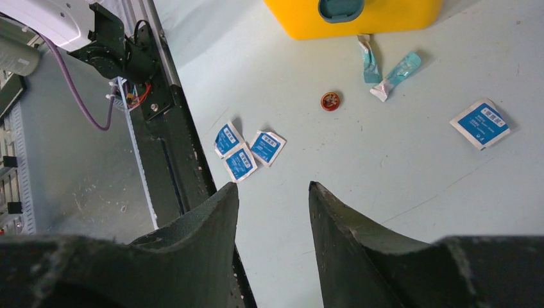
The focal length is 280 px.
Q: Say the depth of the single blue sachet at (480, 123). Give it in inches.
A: Its depth is about 12.4 inches.
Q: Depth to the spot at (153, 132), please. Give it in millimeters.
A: I'd say 515 millimeters.
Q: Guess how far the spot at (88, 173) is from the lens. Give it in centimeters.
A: 57.6 centimeters, roughly.
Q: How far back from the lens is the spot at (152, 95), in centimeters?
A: About 52.2 centimeters from the camera.
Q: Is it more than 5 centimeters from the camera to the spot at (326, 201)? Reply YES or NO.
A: YES
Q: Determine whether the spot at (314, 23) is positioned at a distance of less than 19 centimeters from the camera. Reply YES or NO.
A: NO
